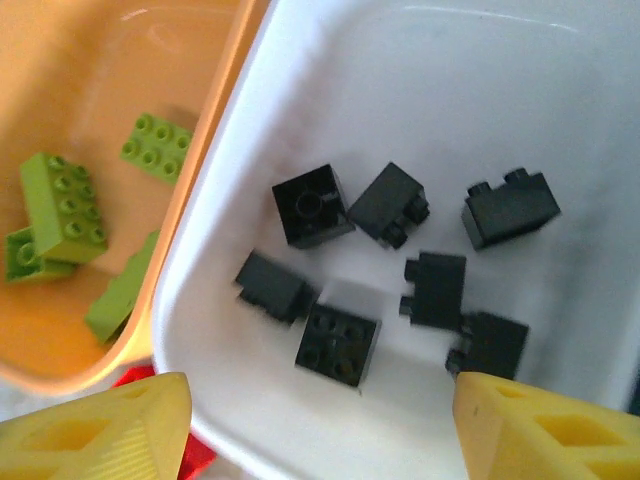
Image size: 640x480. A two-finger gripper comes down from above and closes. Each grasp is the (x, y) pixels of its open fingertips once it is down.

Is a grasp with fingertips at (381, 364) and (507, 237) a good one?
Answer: No

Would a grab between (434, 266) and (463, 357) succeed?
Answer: No

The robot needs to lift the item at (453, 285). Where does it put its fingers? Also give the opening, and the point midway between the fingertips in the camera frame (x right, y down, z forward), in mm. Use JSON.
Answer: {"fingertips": [[407, 353], [495, 278]], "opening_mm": 52, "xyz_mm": [60, 33, 180]}

